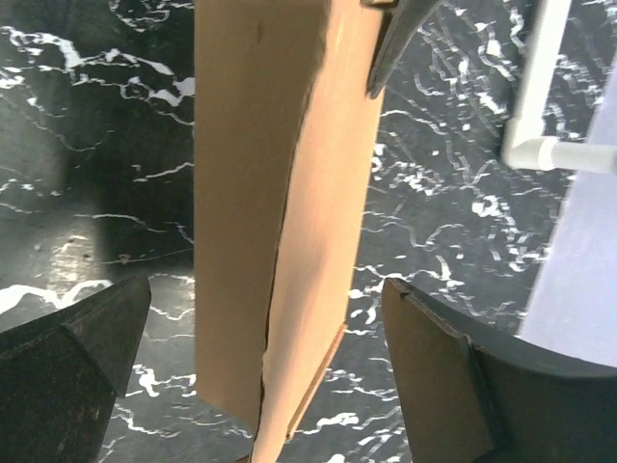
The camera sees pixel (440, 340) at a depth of 10 centimetres.
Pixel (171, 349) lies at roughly 28 centimetres from the camera.
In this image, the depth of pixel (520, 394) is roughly 7 centimetres.
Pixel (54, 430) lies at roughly 8 centimetres from the camera.
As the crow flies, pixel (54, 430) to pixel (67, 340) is 2 centimetres.
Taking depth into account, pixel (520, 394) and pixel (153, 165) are 23 centimetres apart.
